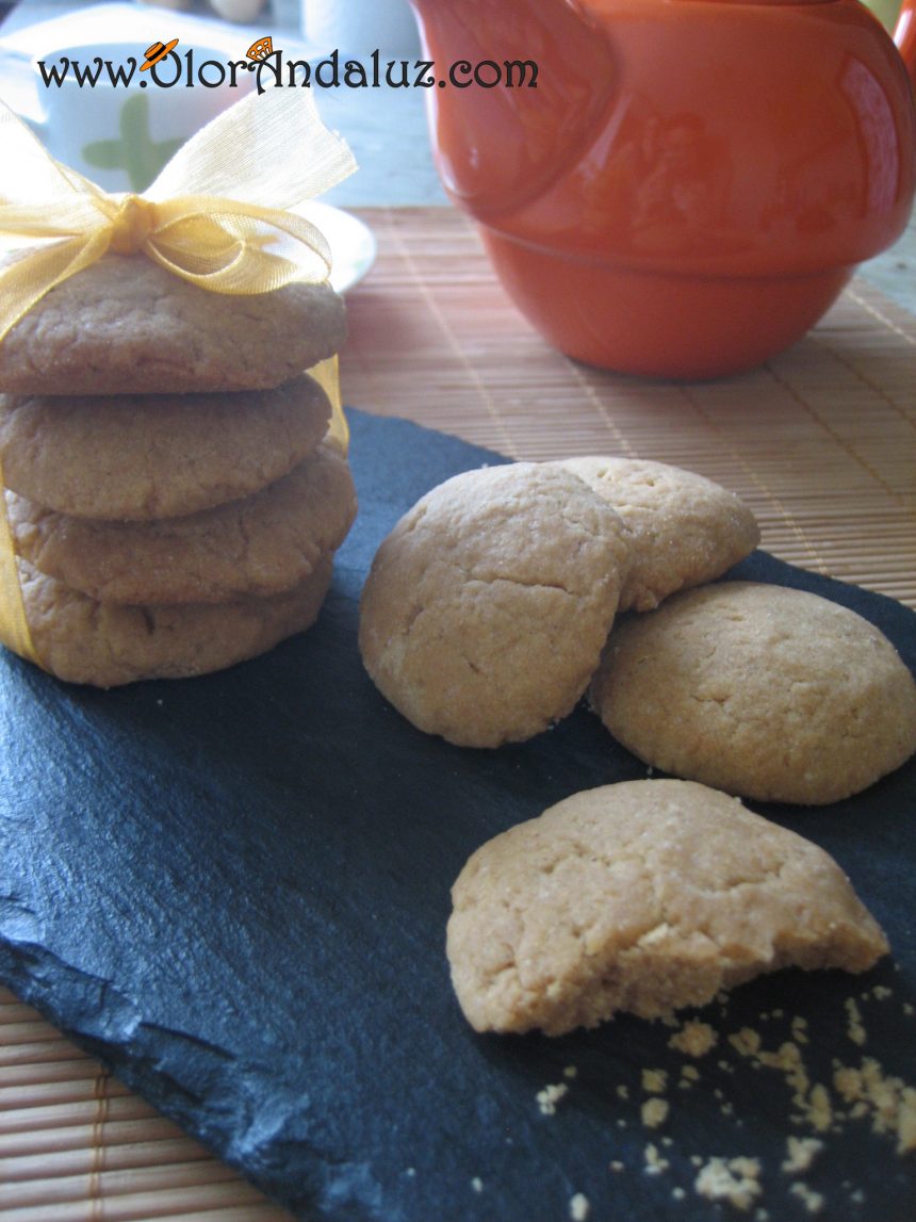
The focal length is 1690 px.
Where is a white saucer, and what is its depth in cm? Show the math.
Pixel: (343, 243)
Endpoints: (319, 200), (361, 277)
Apparent size = √((361 − 319)² + (277 − 200)²) = 88 px
True size ≈ 2.5 cm
Distance = focal length × true size ÷ apparent size = 1690 × 2.5 ÷ 88 = 48.0 cm
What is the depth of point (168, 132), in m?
0.468
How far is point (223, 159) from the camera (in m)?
0.333
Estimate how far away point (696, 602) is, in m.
0.345
